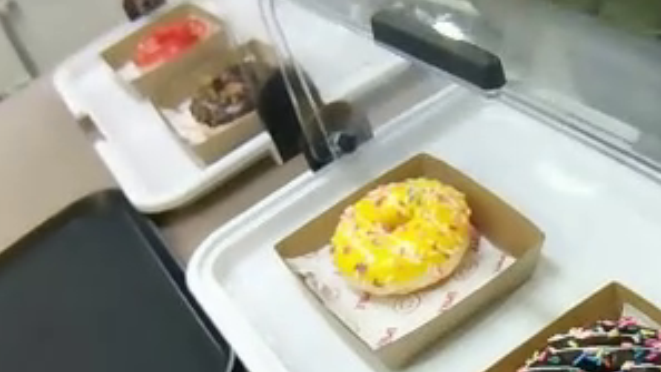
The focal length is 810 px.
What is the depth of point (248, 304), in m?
0.544
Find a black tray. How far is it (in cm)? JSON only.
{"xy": [72, 361], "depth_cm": 56.3}
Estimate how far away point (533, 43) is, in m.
0.335
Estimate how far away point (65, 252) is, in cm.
66.4
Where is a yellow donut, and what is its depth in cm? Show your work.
Pixel: (403, 237)
Edge pixels: (332, 236), (468, 236)
Size in pixels = 468 - 332 = 136 px
Actual size ~ 9.0 cm
Distance = focal length * actual size / size in pixels = 810 * 9.0 / 136 = 53.6 cm
